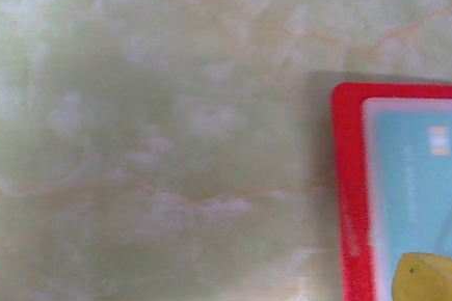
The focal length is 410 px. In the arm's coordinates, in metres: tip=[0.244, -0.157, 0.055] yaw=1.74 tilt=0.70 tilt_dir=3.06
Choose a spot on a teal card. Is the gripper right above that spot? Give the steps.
Teal card: pixel (435, 193)
Spot straight below the gripper: (163, 228)
Offset right in the image ≈ 0.099 m
Offset up in the image ≈ 0.013 m
Image right, in the arm's axes = (cos(yaw), sin(yaw)) = (cos(1.74), sin(1.74)) = (-0.168, 0.986)
Image up, in the arm's axes = (-sin(yaw), cos(yaw)) = (-0.986, -0.168)
Move = offset right · image right + offset up · image up = 0.099 · (-0.168, 0.986) + 0.013 · (-0.986, -0.168) = (-0.029, 0.095) m
Target = tip + move = (0.244, -0.157) + (-0.029, 0.095) = (0.215, -0.062) m
Length of the move = √((-0.029)² + 0.095²) = 0.099 m
Lined up (within 0.02 m)? 0.099 ≥ 0.02, so no
